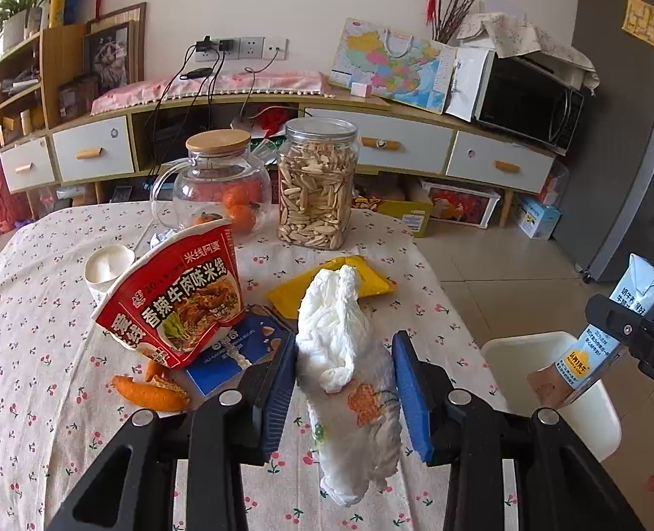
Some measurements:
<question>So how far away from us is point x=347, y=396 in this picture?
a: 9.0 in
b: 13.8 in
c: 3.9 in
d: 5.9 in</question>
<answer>c: 3.9 in</answer>
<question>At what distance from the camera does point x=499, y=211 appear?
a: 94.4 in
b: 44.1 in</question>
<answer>b: 44.1 in</answer>
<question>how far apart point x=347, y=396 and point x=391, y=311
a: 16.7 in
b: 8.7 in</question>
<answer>b: 8.7 in</answer>
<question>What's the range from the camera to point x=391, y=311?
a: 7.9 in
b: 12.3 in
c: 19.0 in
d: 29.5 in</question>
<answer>b: 12.3 in</answer>
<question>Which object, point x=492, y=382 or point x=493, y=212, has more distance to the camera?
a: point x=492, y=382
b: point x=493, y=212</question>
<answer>b: point x=493, y=212</answer>
